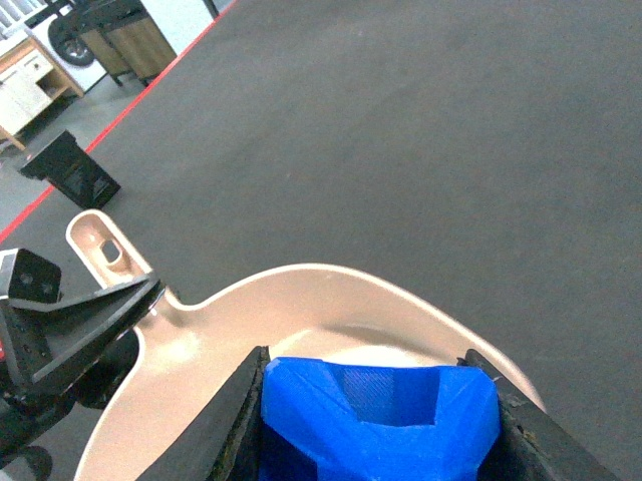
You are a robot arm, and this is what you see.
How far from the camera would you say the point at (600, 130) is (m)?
0.41 m.
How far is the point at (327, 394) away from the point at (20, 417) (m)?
0.21 m.
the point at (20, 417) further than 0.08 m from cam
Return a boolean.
True
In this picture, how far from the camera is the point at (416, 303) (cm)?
18 cm.
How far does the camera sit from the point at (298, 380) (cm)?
8 cm.
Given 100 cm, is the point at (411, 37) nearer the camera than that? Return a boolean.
True
